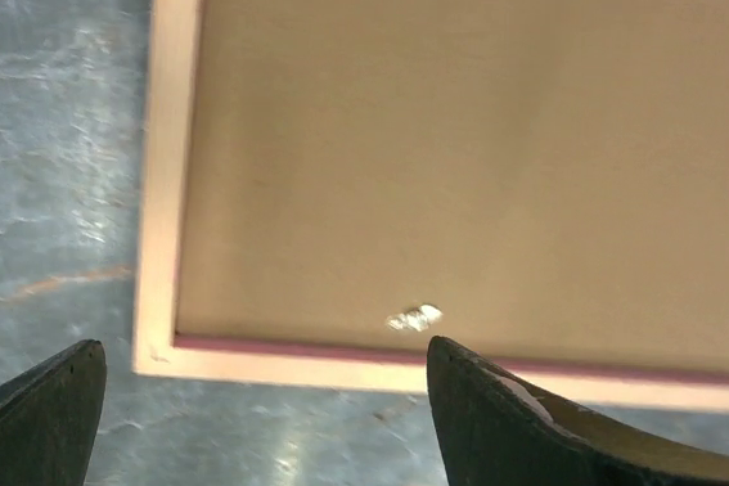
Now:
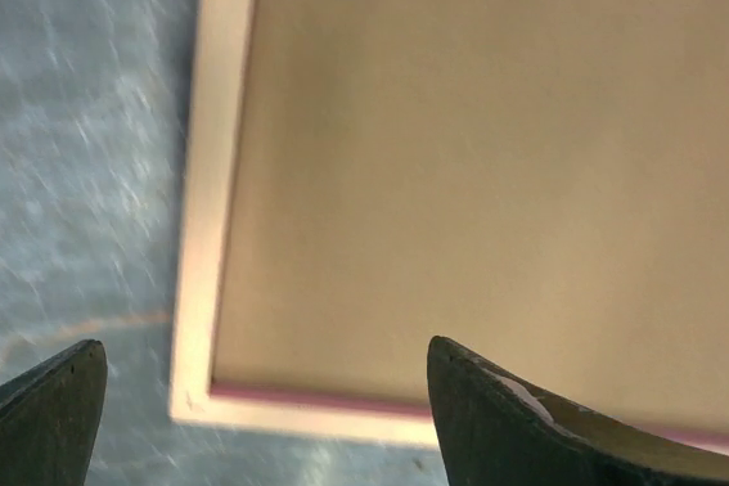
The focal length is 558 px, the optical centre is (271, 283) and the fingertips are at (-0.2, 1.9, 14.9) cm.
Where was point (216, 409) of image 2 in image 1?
[181, 362]
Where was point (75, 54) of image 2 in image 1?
[33, 2]
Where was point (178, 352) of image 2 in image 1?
[140, 307]
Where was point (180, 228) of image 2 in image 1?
[141, 179]
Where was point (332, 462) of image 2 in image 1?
[296, 418]
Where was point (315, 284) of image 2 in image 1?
[274, 233]
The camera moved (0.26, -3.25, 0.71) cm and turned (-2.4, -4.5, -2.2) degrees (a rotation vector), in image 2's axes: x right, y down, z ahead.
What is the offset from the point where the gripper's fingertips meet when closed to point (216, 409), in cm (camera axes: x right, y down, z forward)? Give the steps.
Match in image 1: (181, 362)
Lens distortion: small
With the camera's turn undone = (181, 362) rotated by (2.4, 4.5, 2.2) degrees = (223, 335)
Disparity in y = 335 - 409 = -74 px
Pixels from centre = 335 - 283 = 52 px
Depth = (focal length * move down - pixels from centre * move ahead) / disparity = (558 * (-3.25) - 52 * 0.71) / (-74) = (-1813.5 - 36.92) / (-74) = -1850.42 / (-74) = 25.0 cm
Right of the camera = (x - centre x) * depth / focal length = (216 - 271) * 25.0 / 558 = -2.5 cm
Down from the camera = (y - centre y) * depth / focal length = (409 - 283) * 25.0 / 558 = 5.6 cm
From the fingertips = (right, down, depth) - fingertips = (-2.5, 5.6, 25.0) - (-0.2, 1.9, 14.9) = (-2.3, 3.7, 10.1) cm
Would closing now pinch that exact spot? no
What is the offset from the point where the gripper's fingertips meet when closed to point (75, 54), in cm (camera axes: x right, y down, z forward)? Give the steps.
Match in image 1: (33, 2)
Lens distortion: small
With the camera's turn undone = (33, 2) rotated by (2.4, 4.5, 2.2) degrees = (90, -27)
Disparity in y = -27 - 54 = -81 px
Pixels from centre = -27 - 283 = -310 px
Depth = (focal length * move down - pixels from centre * move ahead) / disparity = (558 * (-3.25) - (-310) * 0.71) / (-81) = (-1813.5 - (-220.1)) / (-81) = -1593.4 / (-81) = 19.7 cm
Right of the camera = (x - centre x) * depth / focal length = (75 - 271) * 19.7 / 558 = -6.9 cm
Down from the camera = (y - centre y) * depth / focal length = (54 - 283) * 19.7 / 558 = -8.1 cm
From the fingertips = (right, down, depth) - fingertips = (-6.9, -8.1, 19.7) - (-0.2, 1.9, 14.9) = (-6.7, -10.0, 4.8) cm
Would closing now pinch that exact spot? no
